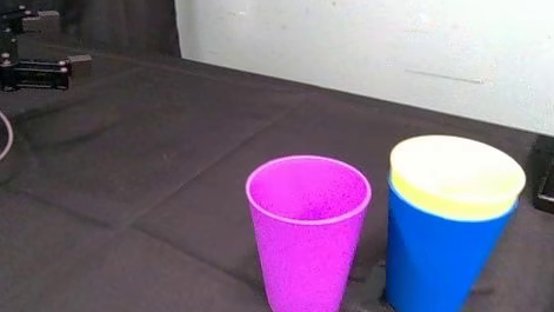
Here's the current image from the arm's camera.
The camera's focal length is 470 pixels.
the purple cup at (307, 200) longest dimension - 9 cm
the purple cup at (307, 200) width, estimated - 5 cm
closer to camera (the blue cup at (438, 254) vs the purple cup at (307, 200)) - the blue cup
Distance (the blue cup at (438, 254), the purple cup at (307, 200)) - 8 cm
